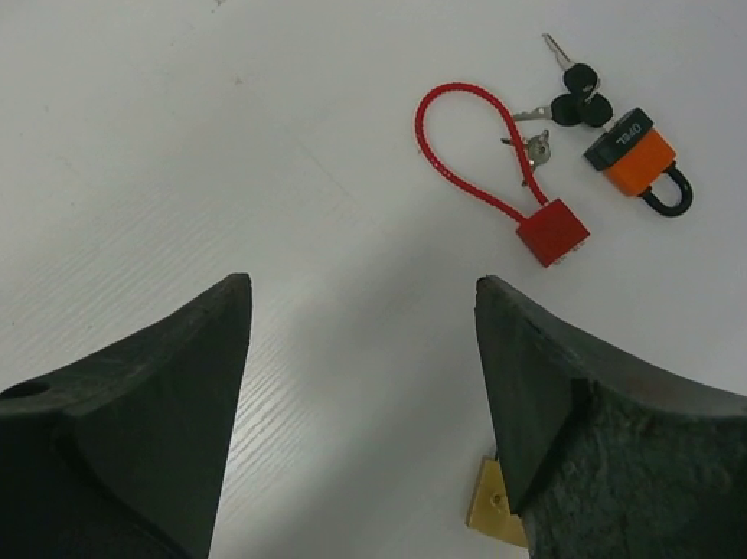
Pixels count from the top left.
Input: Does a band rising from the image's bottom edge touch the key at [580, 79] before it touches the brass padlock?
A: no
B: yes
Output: A
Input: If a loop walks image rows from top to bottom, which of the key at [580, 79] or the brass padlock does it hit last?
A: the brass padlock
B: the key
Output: A
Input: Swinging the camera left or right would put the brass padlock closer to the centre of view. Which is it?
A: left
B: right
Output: B
